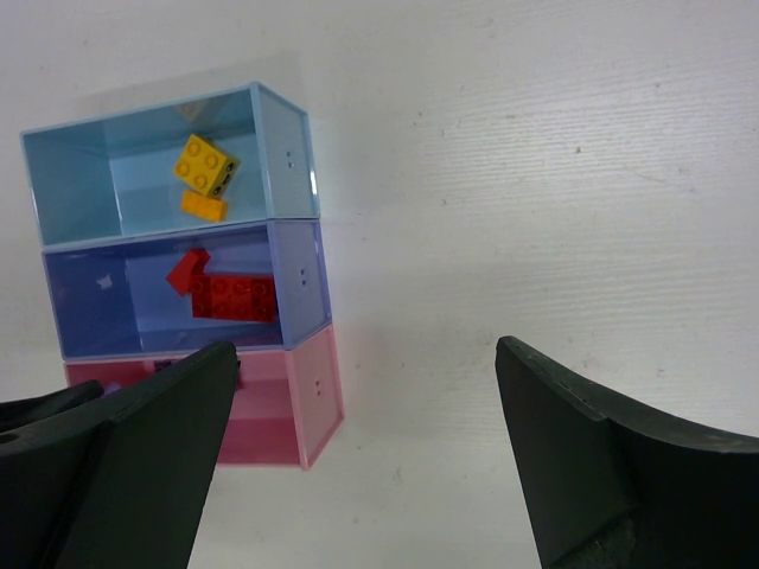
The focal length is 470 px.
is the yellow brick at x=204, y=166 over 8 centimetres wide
no
